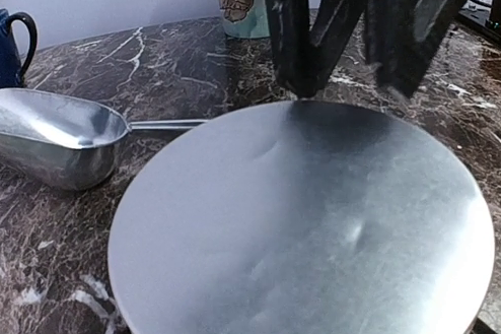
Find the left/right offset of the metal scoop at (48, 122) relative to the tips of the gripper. left: 5.5 in
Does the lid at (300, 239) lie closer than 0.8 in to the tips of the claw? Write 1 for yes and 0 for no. 0
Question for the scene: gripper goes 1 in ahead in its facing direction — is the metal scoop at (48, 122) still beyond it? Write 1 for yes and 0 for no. 1
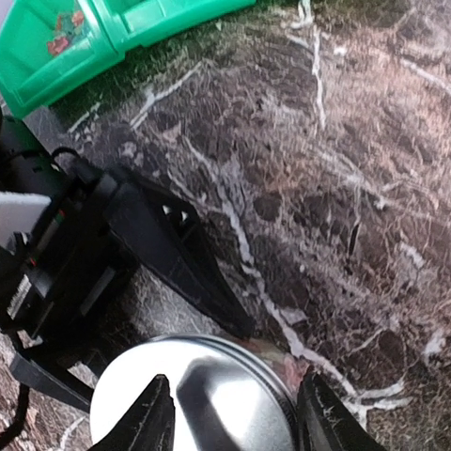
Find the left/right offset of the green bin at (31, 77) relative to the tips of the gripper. left: 7.0 in
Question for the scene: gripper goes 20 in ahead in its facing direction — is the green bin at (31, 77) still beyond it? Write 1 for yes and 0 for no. 0
